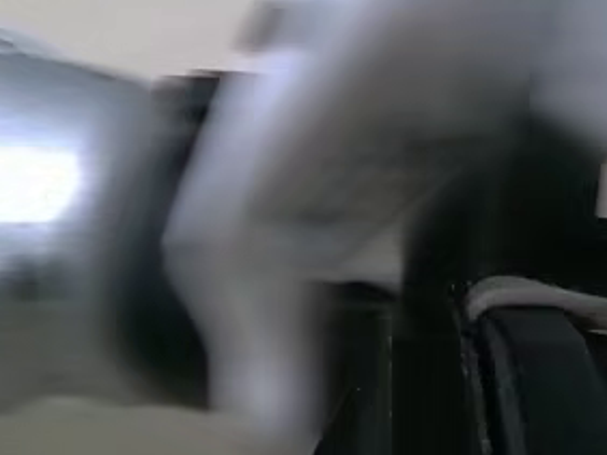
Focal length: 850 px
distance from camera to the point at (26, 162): 12.0 cm.
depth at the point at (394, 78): 8.0 cm.
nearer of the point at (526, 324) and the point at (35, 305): The point at (526, 324).
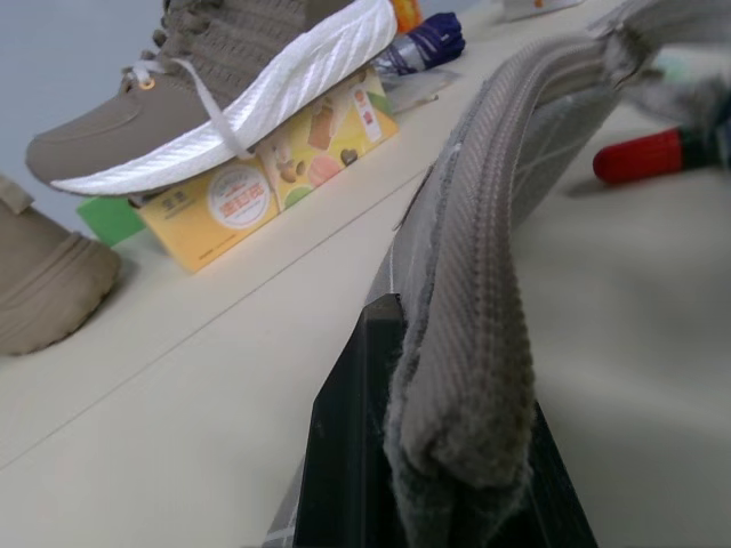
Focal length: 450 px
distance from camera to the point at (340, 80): 33.1 cm.
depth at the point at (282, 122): 31.0 cm.
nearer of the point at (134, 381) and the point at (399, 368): The point at (399, 368).
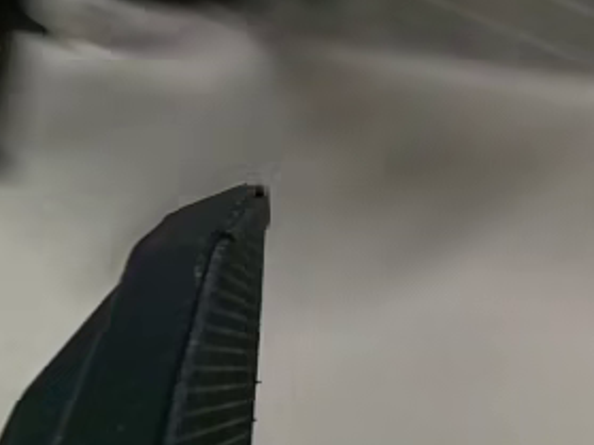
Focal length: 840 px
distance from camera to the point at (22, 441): 6.5 cm.
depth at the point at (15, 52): 20.2 cm.
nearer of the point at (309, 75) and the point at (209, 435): The point at (209, 435).
